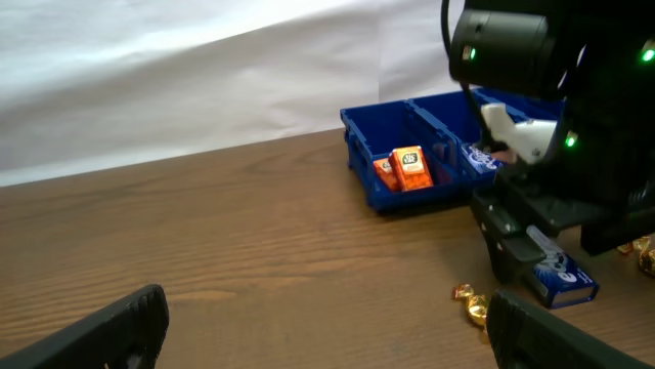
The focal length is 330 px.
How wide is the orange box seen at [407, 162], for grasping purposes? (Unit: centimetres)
3.7
